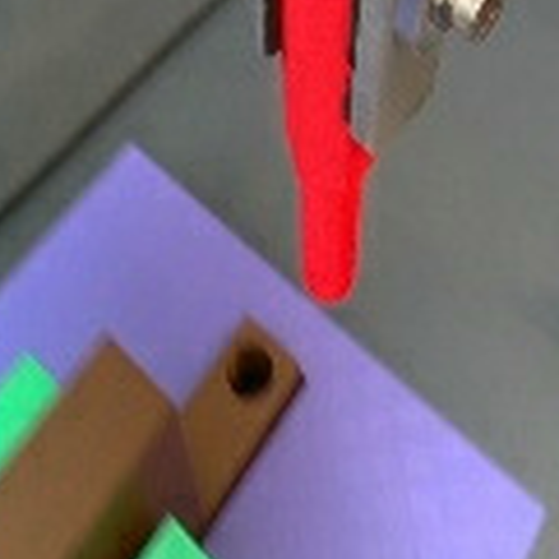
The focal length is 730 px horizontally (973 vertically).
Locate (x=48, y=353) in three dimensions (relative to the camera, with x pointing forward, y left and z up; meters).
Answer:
(0.316, 0.099, -0.024)

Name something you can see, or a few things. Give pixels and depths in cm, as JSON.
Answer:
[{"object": "red stick", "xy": [330, 48], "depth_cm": 13.9}, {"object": "purple slab", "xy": [413, 556], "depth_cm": 27.5}]

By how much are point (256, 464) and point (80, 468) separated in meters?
0.097

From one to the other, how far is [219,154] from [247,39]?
0.252ft

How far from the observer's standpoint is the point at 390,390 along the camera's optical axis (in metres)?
0.303

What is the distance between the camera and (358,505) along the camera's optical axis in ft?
0.930

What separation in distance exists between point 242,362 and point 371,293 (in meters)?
0.103

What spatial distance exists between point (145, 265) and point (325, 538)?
0.123m

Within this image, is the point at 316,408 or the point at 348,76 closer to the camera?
the point at 348,76

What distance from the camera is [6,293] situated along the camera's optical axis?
0.329 metres

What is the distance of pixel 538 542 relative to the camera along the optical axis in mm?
328

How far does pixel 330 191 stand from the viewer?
0.171m

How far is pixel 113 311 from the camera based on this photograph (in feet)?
1.060

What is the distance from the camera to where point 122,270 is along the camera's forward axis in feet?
1.091

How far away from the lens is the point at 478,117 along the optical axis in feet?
1.430

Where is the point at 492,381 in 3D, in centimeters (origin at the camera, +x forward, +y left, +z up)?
(36.2, -10.6, -3.8)

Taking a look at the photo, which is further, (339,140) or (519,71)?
(519,71)

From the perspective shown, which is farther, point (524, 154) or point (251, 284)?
point (524, 154)
